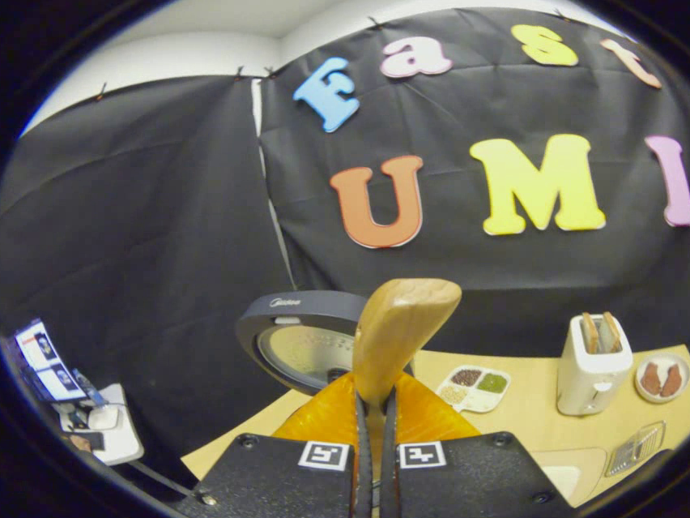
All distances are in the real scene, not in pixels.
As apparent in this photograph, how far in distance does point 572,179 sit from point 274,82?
119.5 cm

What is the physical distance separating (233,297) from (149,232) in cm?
49.9

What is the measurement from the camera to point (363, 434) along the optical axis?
0.074 metres

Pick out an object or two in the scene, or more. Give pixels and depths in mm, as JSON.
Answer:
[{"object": "wooden spoon", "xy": [396, 337], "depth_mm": 88}]

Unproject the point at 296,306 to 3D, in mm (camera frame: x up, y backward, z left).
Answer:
(-54, -254, 50)

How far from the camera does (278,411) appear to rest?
1.928 feet

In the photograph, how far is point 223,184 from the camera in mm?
806

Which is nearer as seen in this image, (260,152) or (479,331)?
(479,331)

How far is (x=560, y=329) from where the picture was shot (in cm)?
54.4

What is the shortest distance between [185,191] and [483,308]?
1113mm

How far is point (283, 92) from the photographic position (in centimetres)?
86.6

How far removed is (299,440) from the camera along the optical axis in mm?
63

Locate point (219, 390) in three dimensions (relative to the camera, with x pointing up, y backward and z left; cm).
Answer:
(-70.2, -100.1, 62.8)

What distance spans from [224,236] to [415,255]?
0.651 metres

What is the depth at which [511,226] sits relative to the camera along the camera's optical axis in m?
0.619

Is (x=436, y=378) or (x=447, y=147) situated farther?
(x=447, y=147)

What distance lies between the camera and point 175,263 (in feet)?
2.851
